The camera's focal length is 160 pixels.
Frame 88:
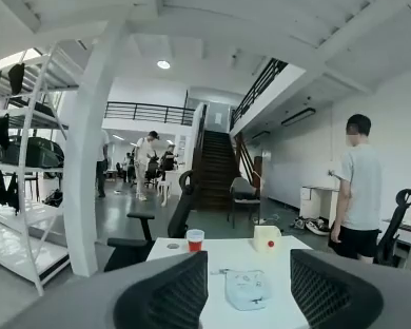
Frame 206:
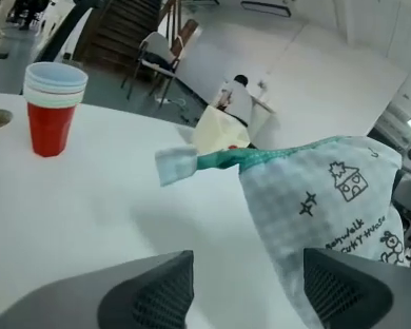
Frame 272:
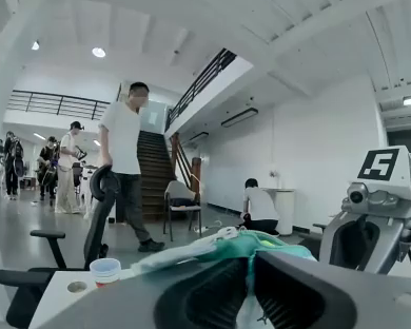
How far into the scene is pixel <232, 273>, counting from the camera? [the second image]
Approx. 0.17 metres
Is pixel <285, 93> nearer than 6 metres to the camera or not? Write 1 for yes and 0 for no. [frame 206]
1
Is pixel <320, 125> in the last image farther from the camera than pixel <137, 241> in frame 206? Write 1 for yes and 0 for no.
1
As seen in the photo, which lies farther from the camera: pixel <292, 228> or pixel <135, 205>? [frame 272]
Pixel <292, 228>
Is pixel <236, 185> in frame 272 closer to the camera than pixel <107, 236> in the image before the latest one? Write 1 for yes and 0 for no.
0
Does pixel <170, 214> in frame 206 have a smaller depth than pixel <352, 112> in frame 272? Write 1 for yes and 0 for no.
1
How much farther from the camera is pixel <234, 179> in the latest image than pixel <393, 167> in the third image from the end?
2.82 metres
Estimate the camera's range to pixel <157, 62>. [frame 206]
Approx. 1.73 metres
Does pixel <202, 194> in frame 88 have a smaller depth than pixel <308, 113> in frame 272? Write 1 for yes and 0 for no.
0
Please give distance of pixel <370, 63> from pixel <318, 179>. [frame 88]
Approx. 2.39 metres
